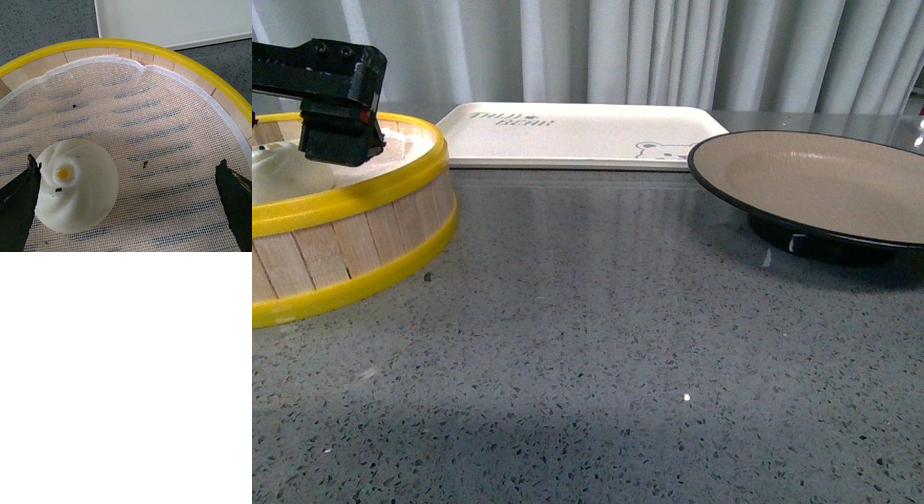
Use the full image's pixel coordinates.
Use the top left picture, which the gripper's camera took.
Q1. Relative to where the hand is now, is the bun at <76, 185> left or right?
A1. Left

